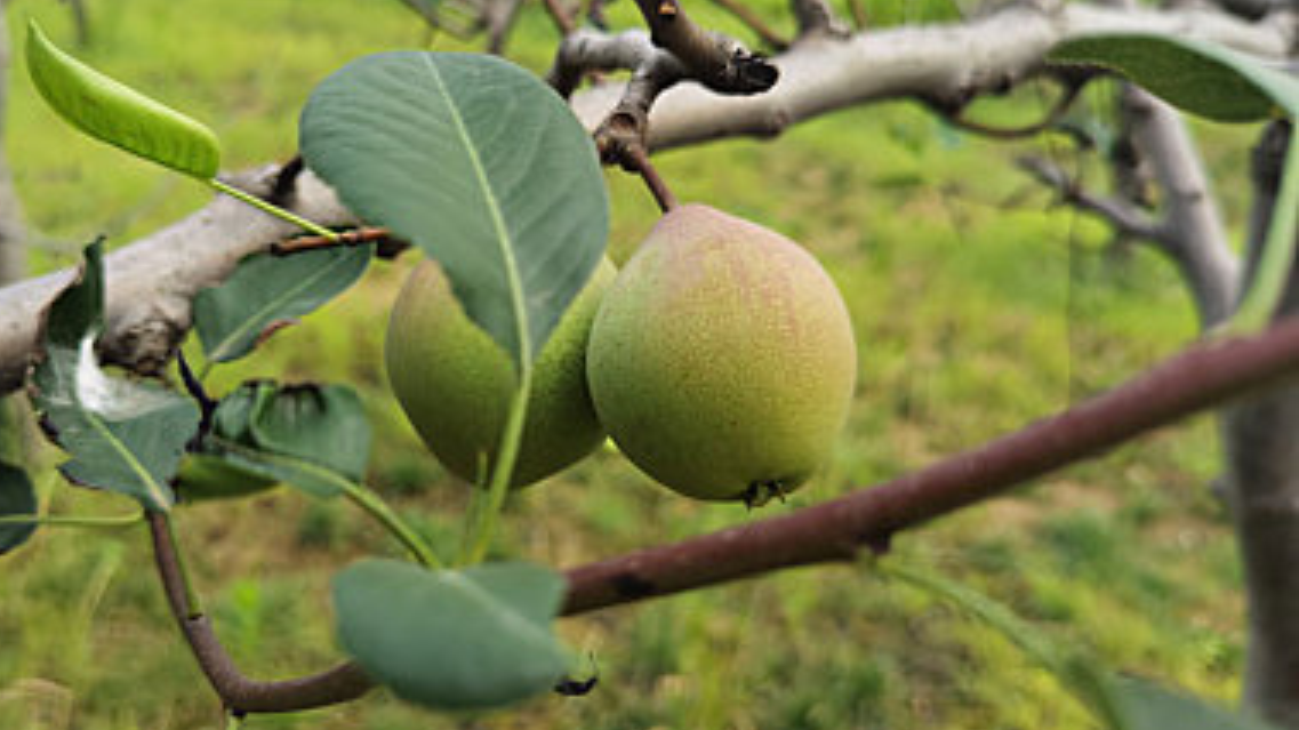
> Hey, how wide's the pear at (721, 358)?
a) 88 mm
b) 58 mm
b)
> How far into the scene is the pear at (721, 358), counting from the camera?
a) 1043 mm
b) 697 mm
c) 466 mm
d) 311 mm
d)
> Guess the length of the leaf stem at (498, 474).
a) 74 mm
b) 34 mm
b)
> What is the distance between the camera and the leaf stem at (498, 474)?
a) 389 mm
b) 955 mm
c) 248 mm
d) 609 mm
c)
